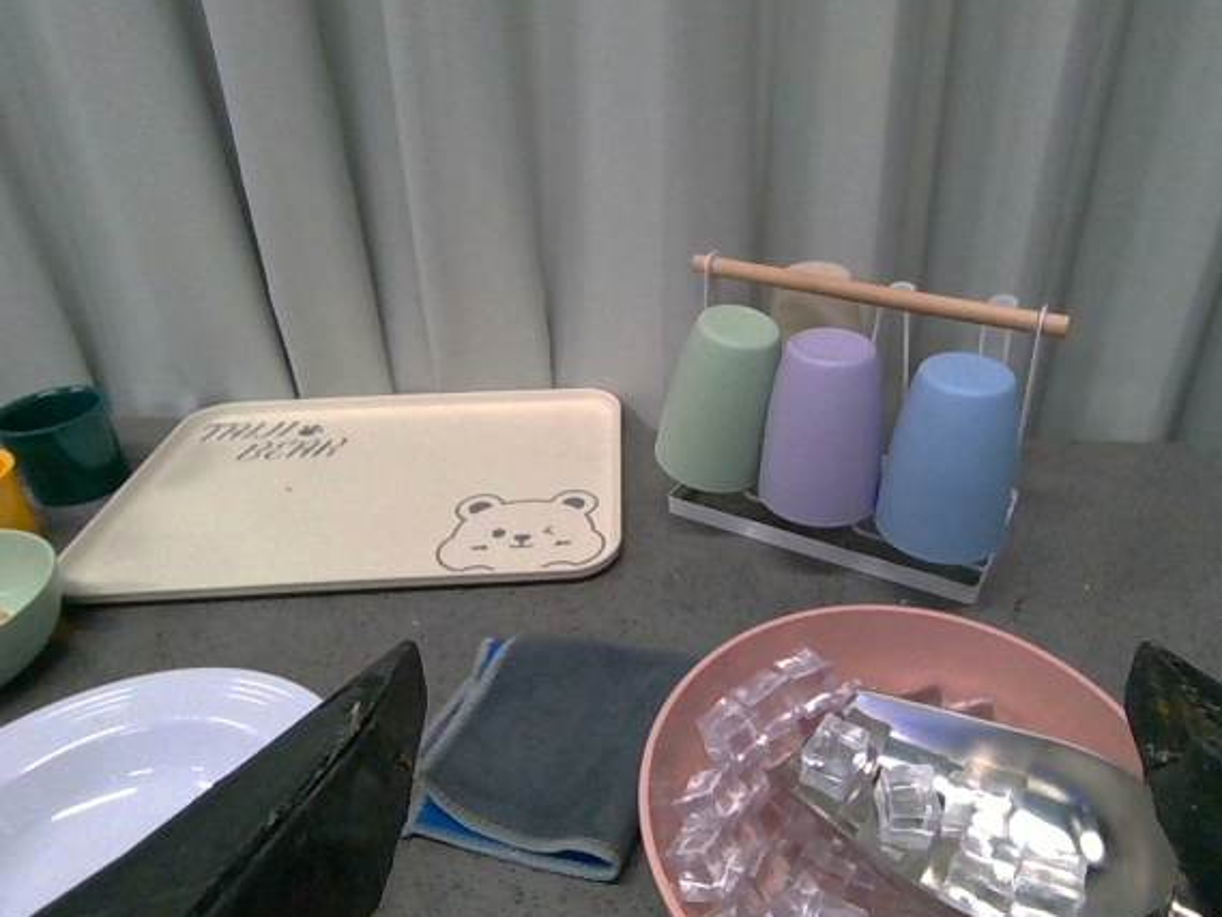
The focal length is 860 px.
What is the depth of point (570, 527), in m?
0.62
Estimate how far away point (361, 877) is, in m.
0.09
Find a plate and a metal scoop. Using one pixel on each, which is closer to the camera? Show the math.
Plate: at (402, 488), depth ≈ 66.9 cm
Metal scoop: at (1081, 789), depth ≈ 30.7 cm
Depths: 30.7 < 66.9
Answer: metal scoop
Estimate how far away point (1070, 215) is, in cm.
69.5
